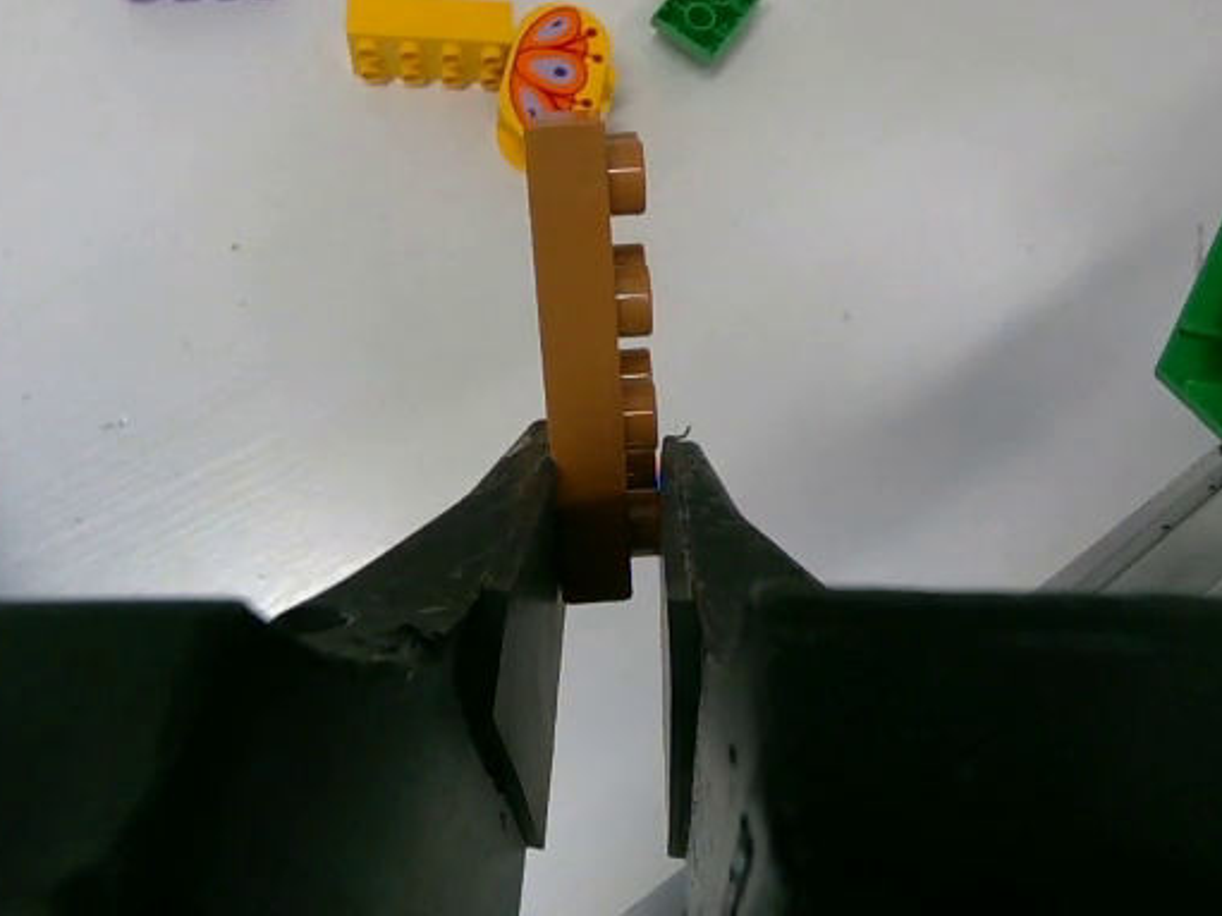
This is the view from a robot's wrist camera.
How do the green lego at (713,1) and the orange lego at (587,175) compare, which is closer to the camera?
The orange lego.

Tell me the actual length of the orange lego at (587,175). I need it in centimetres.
Roughly 6.4 centimeters.

